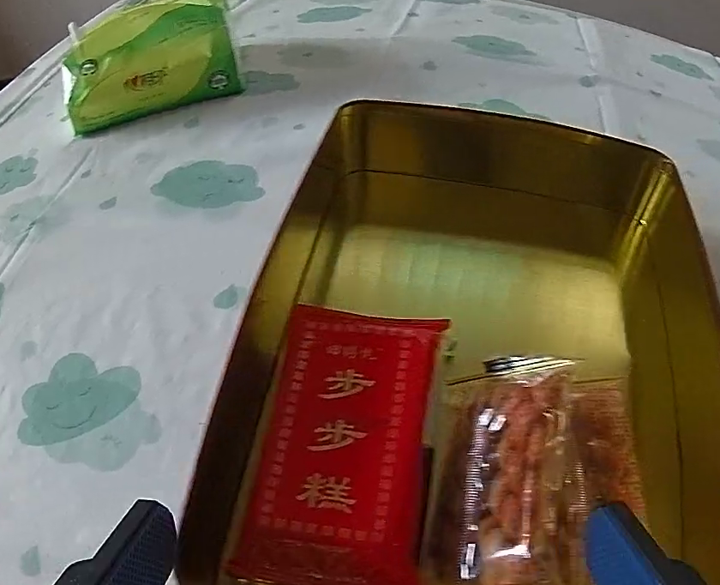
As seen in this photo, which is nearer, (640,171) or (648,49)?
(640,171)

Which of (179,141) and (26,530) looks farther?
(179,141)

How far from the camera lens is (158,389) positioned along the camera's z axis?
0.218m

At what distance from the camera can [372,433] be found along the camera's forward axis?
16.9 centimetres

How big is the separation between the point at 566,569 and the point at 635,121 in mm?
331

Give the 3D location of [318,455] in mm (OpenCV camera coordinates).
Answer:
(-14, 52, 166)

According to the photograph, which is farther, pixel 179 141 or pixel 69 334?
pixel 179 141

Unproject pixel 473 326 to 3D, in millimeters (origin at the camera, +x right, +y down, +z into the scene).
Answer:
(51, 15, 233)

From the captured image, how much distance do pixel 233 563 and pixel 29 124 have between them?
41.6 centimetres

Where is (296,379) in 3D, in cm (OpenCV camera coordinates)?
(-2.3, 3.0, 18.3)

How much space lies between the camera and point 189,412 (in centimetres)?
21.1

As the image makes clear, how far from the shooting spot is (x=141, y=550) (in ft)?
0.291

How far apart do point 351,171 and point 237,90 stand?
0.146 metres

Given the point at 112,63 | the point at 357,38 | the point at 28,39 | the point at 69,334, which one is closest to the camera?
the point at 69,334

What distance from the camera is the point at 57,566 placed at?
16.7cm

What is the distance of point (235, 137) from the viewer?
1.089 ft

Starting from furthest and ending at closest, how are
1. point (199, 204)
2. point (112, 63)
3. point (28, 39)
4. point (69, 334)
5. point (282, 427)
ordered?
point (28, 39) → point (112, 63) → point (199, 204) → point (69, 334) → point (282, 427)

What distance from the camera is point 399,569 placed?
0.142m

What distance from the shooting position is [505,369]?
0.192 meters

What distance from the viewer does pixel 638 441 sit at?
194 mm

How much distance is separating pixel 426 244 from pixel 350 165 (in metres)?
0.061

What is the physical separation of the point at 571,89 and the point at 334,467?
34.6 centimetres

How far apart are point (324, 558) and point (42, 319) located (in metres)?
0.201
